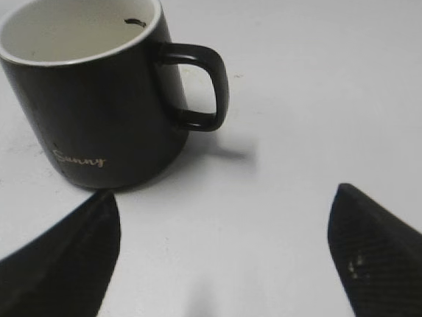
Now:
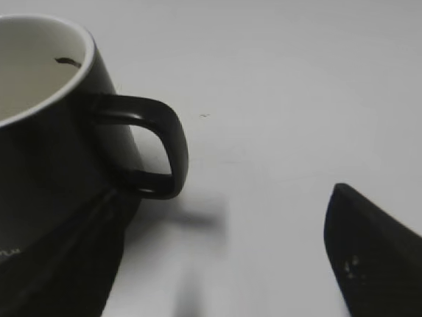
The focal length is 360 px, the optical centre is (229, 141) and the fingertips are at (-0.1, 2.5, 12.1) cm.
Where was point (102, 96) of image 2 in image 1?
[166, 44]
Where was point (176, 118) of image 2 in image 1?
[222, 63]
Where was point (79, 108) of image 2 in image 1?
[149, 52]
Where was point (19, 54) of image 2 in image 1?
[96, 16]
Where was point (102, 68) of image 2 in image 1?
[165, 25]
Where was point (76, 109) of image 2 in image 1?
[148, 53]
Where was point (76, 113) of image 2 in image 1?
[147, 56]
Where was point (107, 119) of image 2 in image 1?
[170, 60]
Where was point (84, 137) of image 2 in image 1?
[151, 75]
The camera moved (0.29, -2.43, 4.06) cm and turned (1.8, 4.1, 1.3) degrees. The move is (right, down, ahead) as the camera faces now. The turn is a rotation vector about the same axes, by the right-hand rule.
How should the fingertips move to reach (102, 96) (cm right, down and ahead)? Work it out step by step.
Same point in image 1: (166, 44)
Lens distortion: small
With the camera's turn undone = (166, 44) rotated by (-1.8, -4.1, -1.3) degrees = (138, 56)
Parallax in y = 56 - 96 = -40 px
Pixels from centre = 56 - 141 = -85 px
Depth = (focal length * move down - pixels from centre * move ahead) / parallax = (360 * (-2.43) - (-85) * 4.06) / (-40) = (-874.8 - (-345.1)) / (-40) = -529.7 / (-40) = 13.2 cm
Right of the camera = (x - centre x) * depth / focal length = (102 - 229) * 13.2 / 360 = -4.7 cm
Down from the camera = (y - centre y) * depth / focal length = (96 - 141) * 13.2 / 360 = -1.6 cm
From the fingertips = (right, down, depth) - fingertips = (-4.7, -1.6, 13.2) - (-0.1, 2.5, 12.1) = (-4.6, -4.1, 1.1) cm
Is that point where the fingertips would close? no
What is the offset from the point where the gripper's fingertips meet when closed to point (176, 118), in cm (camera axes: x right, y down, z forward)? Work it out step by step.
Same point in image 1: (222, 63)
Lens distortion: small
With the camera's turn undone = (222, 63) rotated by (-1.8, -4.1, -1.3) degrees = (195, 75)
Parallax in y = 75 - 118 = -43 px
Pixels from centre = 75 - 141 = -66 px
Depth = (focal length * move down - pixels from centre * move ahead) / parallax = (360 * (-2.43) - (-66) * 4.06) / (-43) = (-874.8 - (-267.96)) / (-43) = -606.84 / (-43) = 14.1 cm
Right of the camera = (x - centre x) * depth / focal length = (176 - 229) * 14.1 / 360 = -2.1 cm
Down from the camera = (y - centre y) * depth / focal length = (118 - 141) * 14.1 / 360 = -0.9 cm
From the fingertips = (right, down, depth) - fingertips = (-2.1, -0.9, 14.1) - (-0.1, 2.5, 12.1) = (-2.0, -3.4, 2.0) cm
Is that point where the fingertips would close? no
